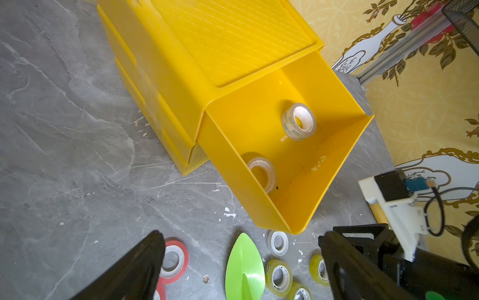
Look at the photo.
Determine which is closer to the fingertips between the yellow roll at column 318, row 271 and the bright green plastic trowel at column 245, row 269. Use a full sentence.
=> Comparing the yellow roll at column 318, row 271 with the bright green plastic trowel at column 245, row 269, the fingertips are nearer to the bright green plastic trowel.
Looking through the gripper camera, what's the vertical distance between the gripper's aim line and the yellow plastic drawer at column 242, row 133? Answer in millimeters. Use a full sentence.
=> For the arm to point straight at the yellow plastic drawer at column 242, row 133, its up/down shift in the gripper's own frame is 8 mm up.
Work out how far the yellow plastic drawer at column 242, row 133 is from the camera's viewpoint. Answer in millimeters. Use a full sentence.
=> The distance from the camera to the yellow plastic drawer at column 242, row 133 is 204 mm.
